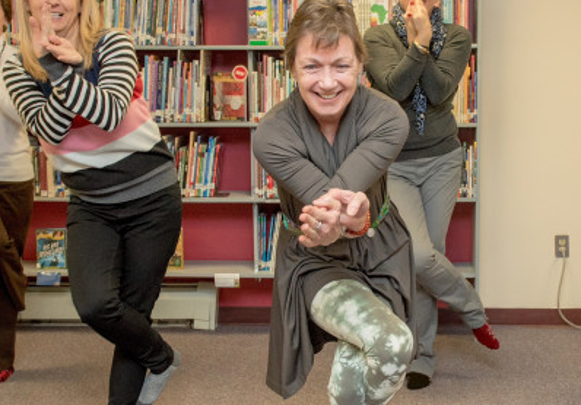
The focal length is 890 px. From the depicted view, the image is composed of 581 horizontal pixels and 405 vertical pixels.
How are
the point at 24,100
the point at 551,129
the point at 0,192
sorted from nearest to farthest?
the point at 24,100 → the point at 0,192 → the point at 551,129

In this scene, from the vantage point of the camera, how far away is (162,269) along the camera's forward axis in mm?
2808

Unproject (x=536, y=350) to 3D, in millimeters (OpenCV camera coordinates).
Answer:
(1187, 713, 4194)

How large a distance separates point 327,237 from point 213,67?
309 cm

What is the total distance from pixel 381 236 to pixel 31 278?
312 centimetres

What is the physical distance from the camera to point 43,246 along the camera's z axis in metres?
4.86

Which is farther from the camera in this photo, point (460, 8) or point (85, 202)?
point (460, 8)

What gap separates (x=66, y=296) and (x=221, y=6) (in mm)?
1769

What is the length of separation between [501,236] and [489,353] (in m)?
0.84

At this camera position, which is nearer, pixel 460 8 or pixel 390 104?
pixel 390 104

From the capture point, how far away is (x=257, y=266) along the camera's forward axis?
185 inches

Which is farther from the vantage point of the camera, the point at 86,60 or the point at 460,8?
the point at 460,8

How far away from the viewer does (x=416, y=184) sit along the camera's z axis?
3.59 m

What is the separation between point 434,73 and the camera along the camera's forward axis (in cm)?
343

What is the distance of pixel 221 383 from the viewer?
3.76m

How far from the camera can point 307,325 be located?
7.22ft

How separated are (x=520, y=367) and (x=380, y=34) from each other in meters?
1.60

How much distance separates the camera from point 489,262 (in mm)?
4787

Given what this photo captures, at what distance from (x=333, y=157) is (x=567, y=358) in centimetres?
232

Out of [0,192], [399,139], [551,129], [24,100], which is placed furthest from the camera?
[551,129]

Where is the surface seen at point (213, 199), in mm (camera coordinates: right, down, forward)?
(-395, -15, 4703)

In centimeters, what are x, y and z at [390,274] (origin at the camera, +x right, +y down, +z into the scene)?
(26, 18, 226)

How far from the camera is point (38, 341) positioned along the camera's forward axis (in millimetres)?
4586
